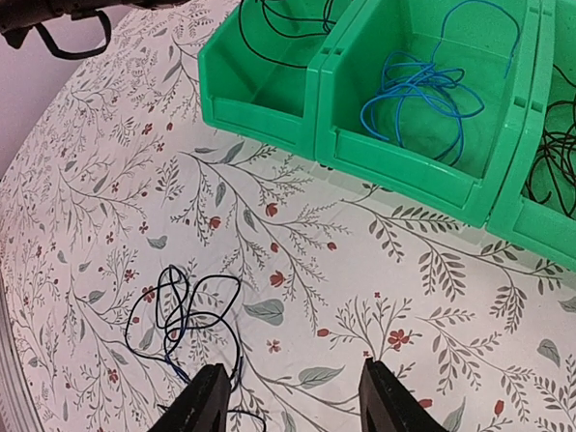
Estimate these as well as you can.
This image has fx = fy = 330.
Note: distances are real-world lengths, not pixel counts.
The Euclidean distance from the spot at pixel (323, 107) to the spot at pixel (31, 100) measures 736 mm.
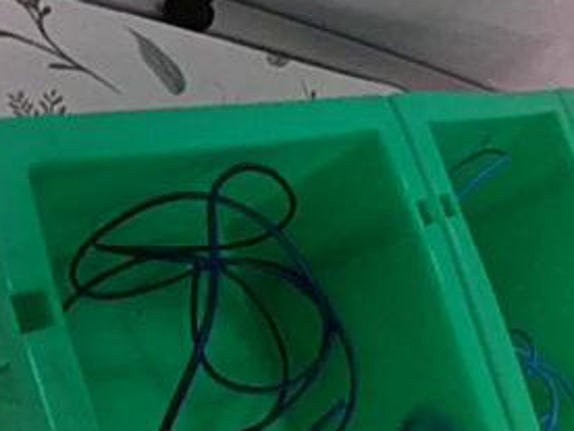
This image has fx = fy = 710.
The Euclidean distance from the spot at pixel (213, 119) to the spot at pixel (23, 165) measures 46 mm.
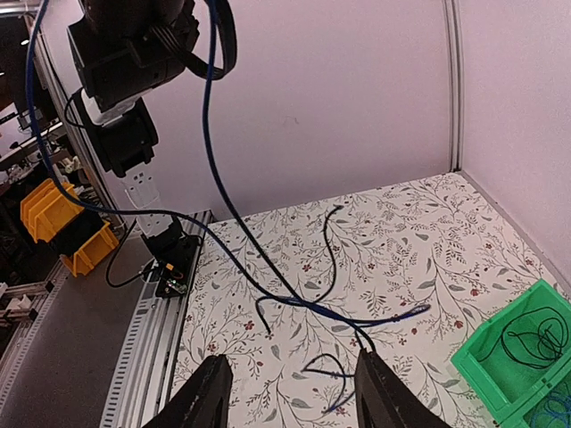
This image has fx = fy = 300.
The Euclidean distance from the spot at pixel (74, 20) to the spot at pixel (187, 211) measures 635 mm.
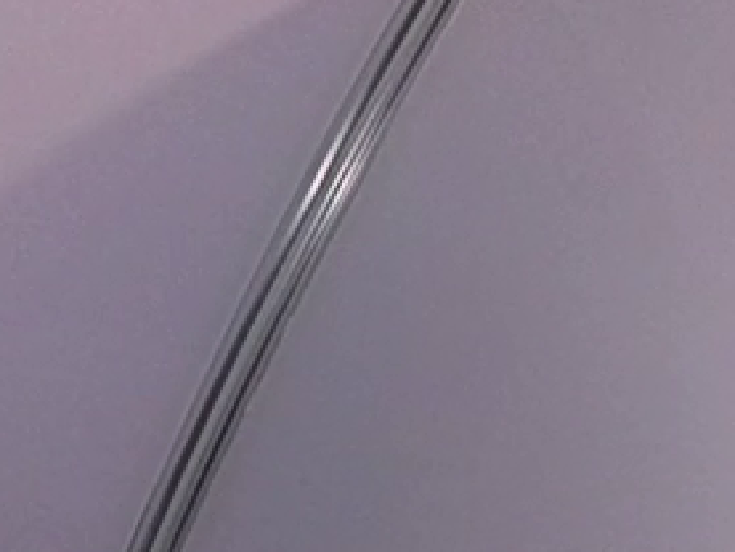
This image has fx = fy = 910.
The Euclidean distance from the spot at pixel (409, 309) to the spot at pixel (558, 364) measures 124 mm.
